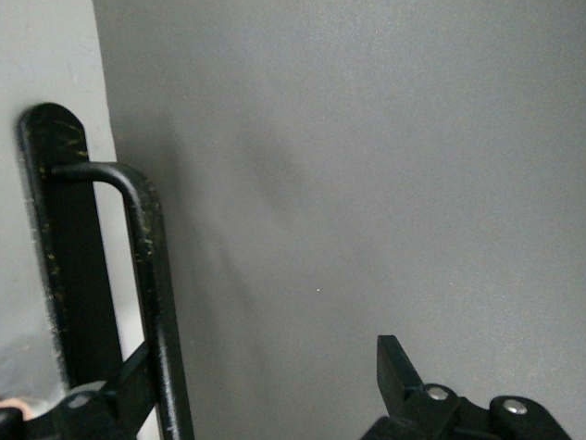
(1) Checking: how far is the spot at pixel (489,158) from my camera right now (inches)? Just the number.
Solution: 9.9
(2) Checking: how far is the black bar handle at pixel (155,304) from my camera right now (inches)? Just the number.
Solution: 5.5
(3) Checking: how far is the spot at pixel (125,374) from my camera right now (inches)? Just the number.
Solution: 4.8
